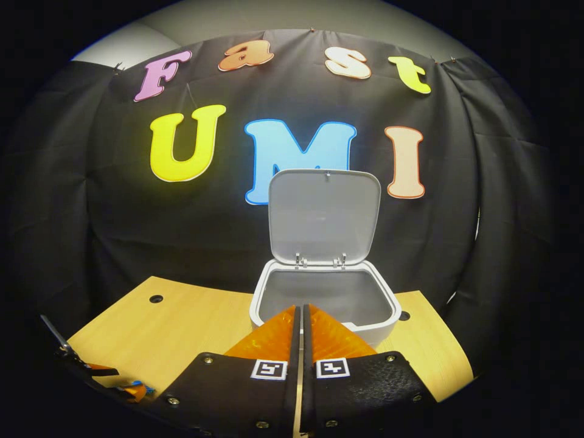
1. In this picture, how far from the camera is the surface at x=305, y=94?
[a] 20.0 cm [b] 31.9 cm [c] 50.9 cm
[c] 50.9 cm
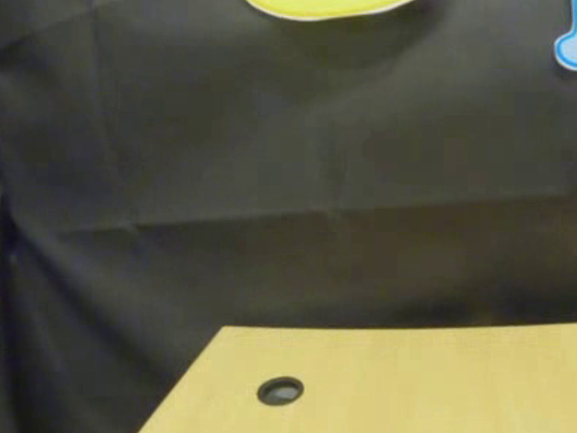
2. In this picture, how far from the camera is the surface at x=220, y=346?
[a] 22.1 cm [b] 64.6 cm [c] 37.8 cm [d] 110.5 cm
[b] 64.6 cm
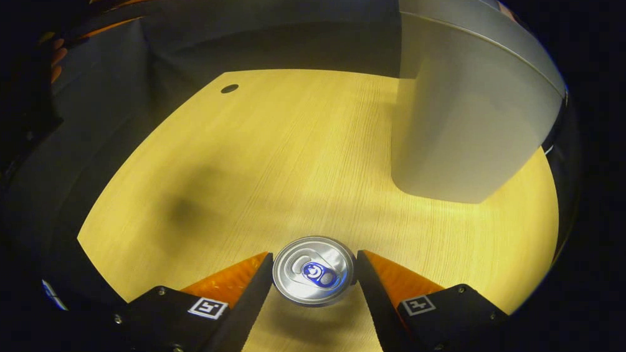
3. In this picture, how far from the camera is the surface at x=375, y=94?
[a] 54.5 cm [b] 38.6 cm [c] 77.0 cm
[b] 38.6 cm
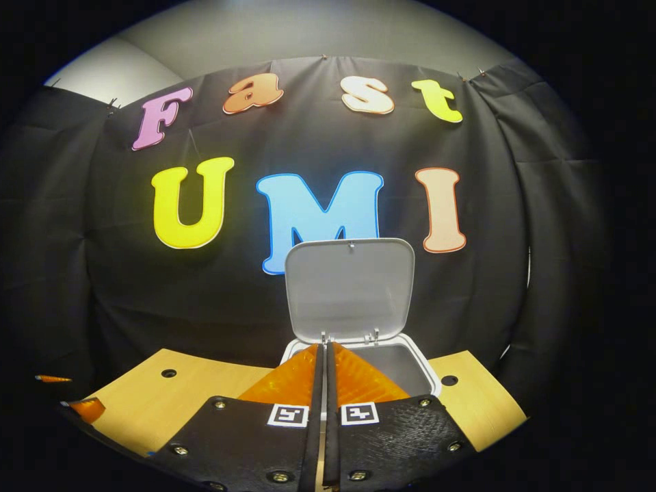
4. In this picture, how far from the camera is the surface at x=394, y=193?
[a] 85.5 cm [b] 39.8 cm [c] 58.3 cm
[c] 58.3 cm
